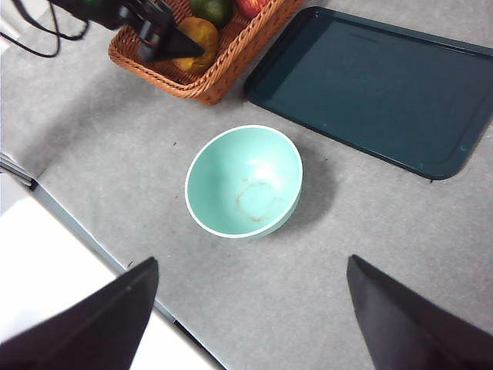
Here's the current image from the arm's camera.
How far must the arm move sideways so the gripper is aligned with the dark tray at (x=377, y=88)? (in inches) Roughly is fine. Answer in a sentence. The side-to-side move that centers the gripper on the dark tray is 6 inches to the right.
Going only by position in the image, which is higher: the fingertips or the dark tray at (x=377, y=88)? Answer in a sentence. In the image, the dark tray at (x=377, y=88) appears higher than the fingertips.
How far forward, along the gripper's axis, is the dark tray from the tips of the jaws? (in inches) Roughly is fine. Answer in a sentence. The gripper's remaining advance to be level with the dark tray is 12 inches.
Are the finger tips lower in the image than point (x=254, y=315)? No.
